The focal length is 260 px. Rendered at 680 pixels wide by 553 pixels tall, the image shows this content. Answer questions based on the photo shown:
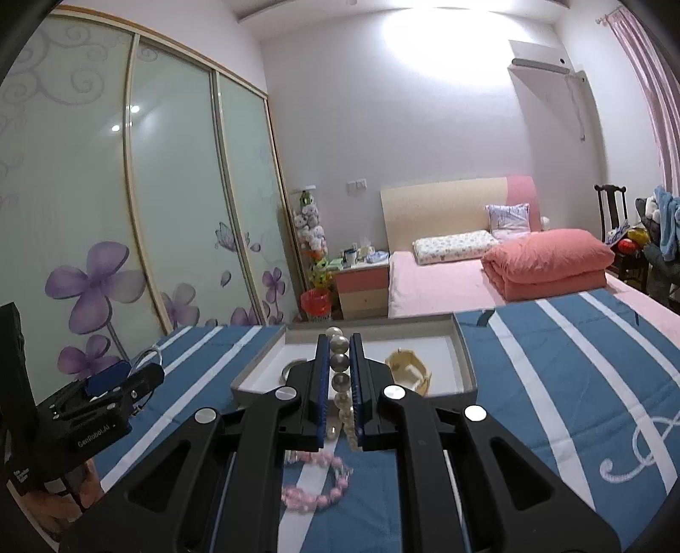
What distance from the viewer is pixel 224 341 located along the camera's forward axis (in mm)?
557

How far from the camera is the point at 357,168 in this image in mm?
2179

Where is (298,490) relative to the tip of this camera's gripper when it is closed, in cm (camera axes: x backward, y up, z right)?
(-5.9, -17.1, -4.0)

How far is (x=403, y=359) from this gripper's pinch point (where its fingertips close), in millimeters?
240

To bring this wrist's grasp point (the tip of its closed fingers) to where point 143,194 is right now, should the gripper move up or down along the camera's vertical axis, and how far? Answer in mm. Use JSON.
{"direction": "up", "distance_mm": 409}

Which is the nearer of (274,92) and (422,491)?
(422,491)

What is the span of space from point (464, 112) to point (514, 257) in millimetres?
1621

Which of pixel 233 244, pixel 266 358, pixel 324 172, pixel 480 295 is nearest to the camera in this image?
pixel 266 358

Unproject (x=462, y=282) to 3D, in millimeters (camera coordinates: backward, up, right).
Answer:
(-1382, -38, 697)

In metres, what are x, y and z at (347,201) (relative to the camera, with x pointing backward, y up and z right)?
(-2.280, 0.660, 0.068)

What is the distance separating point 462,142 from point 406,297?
5.136 feet

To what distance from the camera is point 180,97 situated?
1.071 m

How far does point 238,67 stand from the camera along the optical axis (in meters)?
1.582

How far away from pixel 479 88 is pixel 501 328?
2453mm

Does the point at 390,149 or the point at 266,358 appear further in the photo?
the point at 390,149

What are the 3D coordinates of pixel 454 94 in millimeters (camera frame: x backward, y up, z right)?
(-1776, 1636, 1038)

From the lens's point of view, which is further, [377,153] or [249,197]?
[377,153]

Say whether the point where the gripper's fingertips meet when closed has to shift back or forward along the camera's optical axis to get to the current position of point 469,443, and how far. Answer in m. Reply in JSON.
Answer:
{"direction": "back", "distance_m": 0.074}

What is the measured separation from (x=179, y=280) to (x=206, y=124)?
1038 mm

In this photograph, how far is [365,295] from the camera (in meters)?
2.128

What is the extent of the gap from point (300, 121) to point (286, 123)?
0.458 ft

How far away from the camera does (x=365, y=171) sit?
2.174 meters

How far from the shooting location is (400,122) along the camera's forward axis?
1975 mm

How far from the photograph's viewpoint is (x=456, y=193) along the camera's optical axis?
1.994m

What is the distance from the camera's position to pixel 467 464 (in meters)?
0.051

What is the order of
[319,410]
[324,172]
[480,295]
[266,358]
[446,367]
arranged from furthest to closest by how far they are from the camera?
[324,172]
[480,295]
[266,358]
[446,367]
[319,410]

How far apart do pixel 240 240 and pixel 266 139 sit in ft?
3.671
